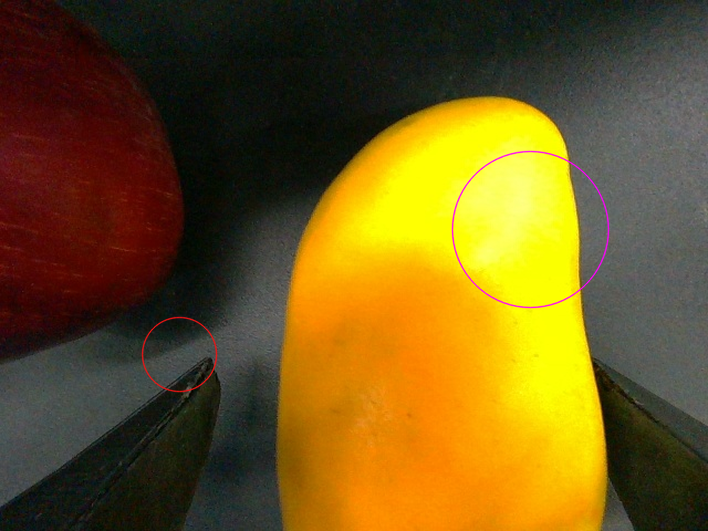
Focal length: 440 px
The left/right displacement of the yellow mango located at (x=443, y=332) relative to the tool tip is 6mm right.
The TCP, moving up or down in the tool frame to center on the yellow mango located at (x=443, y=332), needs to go 26mm up.
